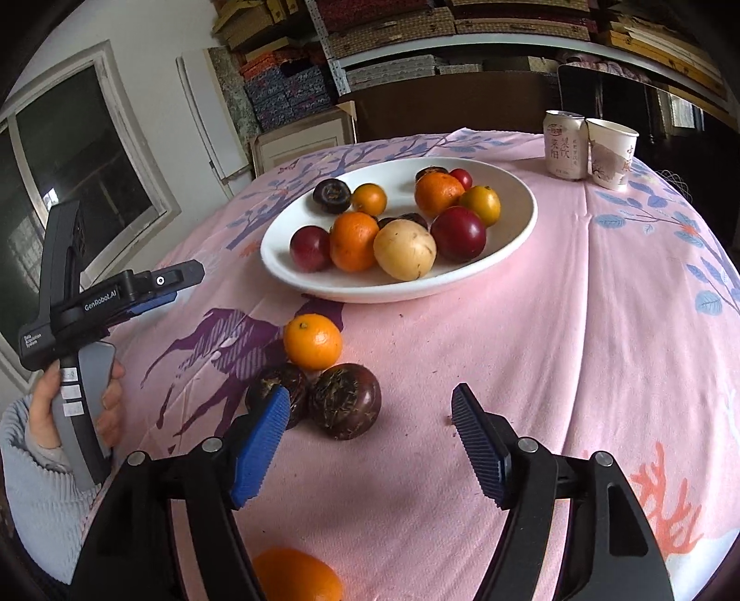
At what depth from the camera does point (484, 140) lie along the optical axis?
416 millimetres

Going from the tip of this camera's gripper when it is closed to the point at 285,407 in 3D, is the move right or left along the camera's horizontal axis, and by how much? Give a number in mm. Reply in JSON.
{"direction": "left", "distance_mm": 37}

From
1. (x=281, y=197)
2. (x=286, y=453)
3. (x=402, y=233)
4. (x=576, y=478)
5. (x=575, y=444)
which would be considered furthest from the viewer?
(x=281, y=197)

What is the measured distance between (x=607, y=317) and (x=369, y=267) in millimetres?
182

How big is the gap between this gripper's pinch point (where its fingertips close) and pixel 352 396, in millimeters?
12

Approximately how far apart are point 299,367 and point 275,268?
8.5cm

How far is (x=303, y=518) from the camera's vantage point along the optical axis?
11.3cm

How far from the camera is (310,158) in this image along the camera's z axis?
23.51 inches

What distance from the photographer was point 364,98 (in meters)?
0.97

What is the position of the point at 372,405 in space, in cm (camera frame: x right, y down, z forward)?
(0.0, 4.5, 13.6)

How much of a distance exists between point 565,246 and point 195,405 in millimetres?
327

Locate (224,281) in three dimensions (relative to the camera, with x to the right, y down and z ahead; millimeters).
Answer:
(-173, -40, 300)

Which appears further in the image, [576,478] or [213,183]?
[213,183]

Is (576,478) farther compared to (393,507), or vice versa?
(393,507)

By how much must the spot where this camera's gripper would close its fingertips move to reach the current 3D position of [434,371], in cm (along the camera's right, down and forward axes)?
(3.4, -0.4, 2.9)

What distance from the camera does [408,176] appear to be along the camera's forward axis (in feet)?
1.07

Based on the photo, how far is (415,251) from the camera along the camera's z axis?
0.18m

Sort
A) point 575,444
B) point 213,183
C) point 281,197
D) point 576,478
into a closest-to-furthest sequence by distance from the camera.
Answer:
point 576,478 < point 575,444 < point 281,197 < point 213,183

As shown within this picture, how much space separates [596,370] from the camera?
120 millimetres

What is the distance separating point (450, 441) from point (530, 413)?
4.3cm

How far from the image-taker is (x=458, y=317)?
180 mm

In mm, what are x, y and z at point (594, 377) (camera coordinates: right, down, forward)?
(122, 34, 119)

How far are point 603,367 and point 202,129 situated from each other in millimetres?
1674

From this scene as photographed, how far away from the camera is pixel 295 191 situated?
1.492 feet

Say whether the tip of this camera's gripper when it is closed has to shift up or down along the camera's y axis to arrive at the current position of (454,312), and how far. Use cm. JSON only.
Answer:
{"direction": "up", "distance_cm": 3.8}

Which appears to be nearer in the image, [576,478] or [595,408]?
[576,478]

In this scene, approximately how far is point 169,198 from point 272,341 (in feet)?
4.51
